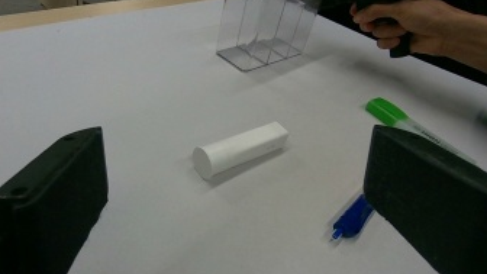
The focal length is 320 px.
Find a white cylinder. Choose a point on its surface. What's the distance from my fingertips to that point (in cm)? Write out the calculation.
Where the fingertips would meet: pixel (238, 139), depth ≈ 11.4 cm
White cylinder: pixel (216, 157), depth ≈ 24.3 cm
Forward = object depth − fingertip depth = 24.3 − 11.4 = 12.9 cm
Right of the fingertips ≈ -0.6 cm
Down from the fingertips ≈ 2.2 cm
Total distance = √(forward² + right² + down²) = √(12.9² + (-0.6)² + 2.2²) = 13.1 cm
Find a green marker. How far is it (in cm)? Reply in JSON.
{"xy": [381, 108], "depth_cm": 35.4}
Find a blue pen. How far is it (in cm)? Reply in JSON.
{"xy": [348, 223], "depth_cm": 22.9}
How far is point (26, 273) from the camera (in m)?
0.06
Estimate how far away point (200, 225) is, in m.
0.22
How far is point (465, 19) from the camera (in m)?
0.36
